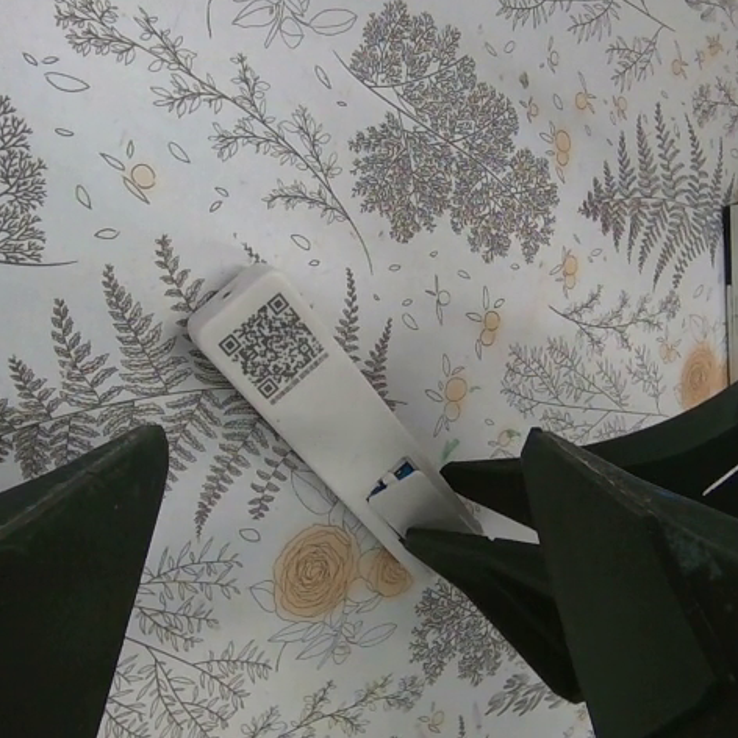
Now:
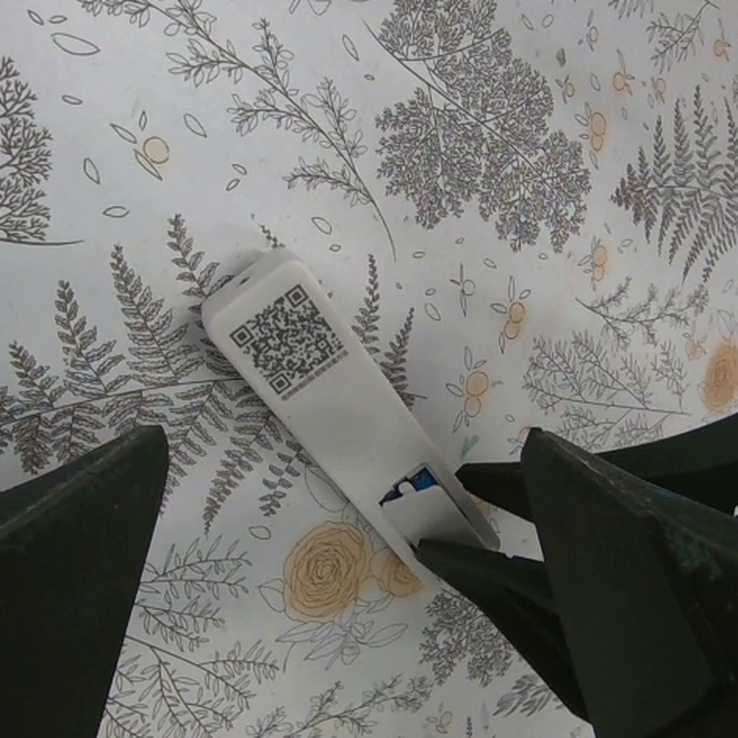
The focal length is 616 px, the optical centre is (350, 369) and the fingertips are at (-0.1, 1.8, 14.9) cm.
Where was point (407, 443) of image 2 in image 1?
[392, 442]
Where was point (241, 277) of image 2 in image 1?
[225, 291]
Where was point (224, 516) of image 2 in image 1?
[215, 520]
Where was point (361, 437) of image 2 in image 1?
[347, 435]
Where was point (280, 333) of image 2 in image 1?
[265, 340]
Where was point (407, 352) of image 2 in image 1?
[386, 360]
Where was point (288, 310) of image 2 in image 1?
[271, 317]
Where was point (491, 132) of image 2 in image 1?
[460, 151]
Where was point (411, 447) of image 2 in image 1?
[396, 447]
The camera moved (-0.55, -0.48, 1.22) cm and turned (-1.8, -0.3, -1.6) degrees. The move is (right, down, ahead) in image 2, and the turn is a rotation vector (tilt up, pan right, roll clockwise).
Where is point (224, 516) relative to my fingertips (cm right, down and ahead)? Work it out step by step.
Same point in image 1: (215, 520)
Lens distortion: small, but the parallax is too slight for a reliable depth
Depth by eye ≈ 20.7 cm
Right of the camera = (x - centre x) * depth / focal length = (224 - 350) * 20.7 / 616 = -4.2 cm
Down from the camera = (y - centre y) * depth / focal length = (516 - 369) * 20.7 / 616 = 4.9 cm
Offset = (right, down, depth) - fingertips = (-4.2, 4.9, 20.7) - (-0.1, 1.8, 14.9) = (-4.1, 3.1, 5.8) cm
Between the fingers? no
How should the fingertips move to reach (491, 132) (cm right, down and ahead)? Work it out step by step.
Same point in image 1: (460, 151)
Lens distortion: small
With the camera's turn undone = (460, 151) rotated by (1.8, 0.3, 1.6) degrees = (471, 132)
Disparity in x = 471 - 491 = -20 px
Pixels from centre = 471 - 350 = 121 px
Depth = (focal length * move right - pixels from centre * move ahead) / disparity = (616 * (-0.55) - 121 * 1.22) / (-20) = (-338.8 - 147.62) / (-20) = -486.42 / (-20) = 24.3 cm
Right of the camera = (x - centre x) * depth / focal length = (491 - 350) * 24.3 / 616 = 5.6 cm
Down from the camera = (y - centre y) * depth / focal length = (132 - 369) * 24.3 / 616 = -9.3 cm
Offset = (right, down, depth) - fingertips = (5.6, -9.3, 24.3) - (-0.1, 1.8, 14.9) = (5.7, -11.1, 9.4) cm
Between the fingers? no
